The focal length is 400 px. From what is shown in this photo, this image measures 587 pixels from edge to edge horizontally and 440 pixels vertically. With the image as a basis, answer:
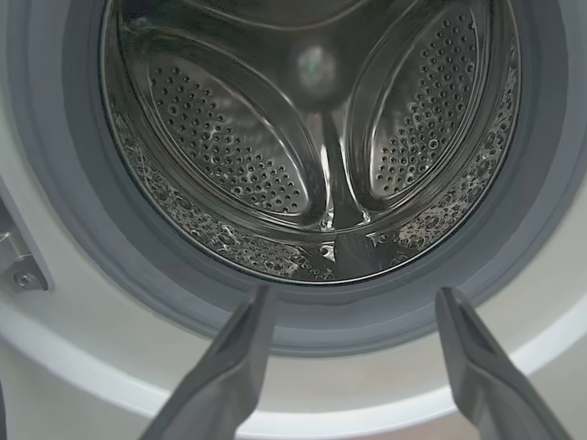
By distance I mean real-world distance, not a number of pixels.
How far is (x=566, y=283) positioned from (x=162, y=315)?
0.28m

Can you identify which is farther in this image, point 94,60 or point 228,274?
point 228,274

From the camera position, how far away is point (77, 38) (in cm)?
20.9

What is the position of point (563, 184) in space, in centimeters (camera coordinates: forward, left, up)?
(22.0, -16.1, 2.1)

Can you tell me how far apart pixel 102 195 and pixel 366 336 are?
189mm

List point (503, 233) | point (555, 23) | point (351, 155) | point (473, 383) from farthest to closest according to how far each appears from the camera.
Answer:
point (351, 155), point (503, 233), point (555, 23), point (473, 383)

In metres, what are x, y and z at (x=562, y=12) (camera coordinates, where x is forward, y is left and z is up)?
(0.177, -0.129, 0.101)

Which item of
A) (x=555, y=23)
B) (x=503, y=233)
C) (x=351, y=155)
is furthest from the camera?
(x=351, y=155)

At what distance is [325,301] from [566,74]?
211 mm

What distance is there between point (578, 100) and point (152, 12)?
0.48 meters

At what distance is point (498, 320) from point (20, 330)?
31.7 centimetres

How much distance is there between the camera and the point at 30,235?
0.25m

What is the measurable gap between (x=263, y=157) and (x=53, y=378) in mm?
381

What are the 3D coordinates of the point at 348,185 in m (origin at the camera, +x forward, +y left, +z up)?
(0.604, -0.084, 0.049)

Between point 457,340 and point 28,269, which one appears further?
point 28,269

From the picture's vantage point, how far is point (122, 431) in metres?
0.31

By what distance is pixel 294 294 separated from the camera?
12.06 inches

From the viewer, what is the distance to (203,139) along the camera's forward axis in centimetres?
58.2

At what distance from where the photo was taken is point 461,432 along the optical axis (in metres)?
0.31

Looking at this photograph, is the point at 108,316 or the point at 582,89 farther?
the point at 108,316

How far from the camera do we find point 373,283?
0.30 metres

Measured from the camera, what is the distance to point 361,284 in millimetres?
307

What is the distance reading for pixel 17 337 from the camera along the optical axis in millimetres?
272
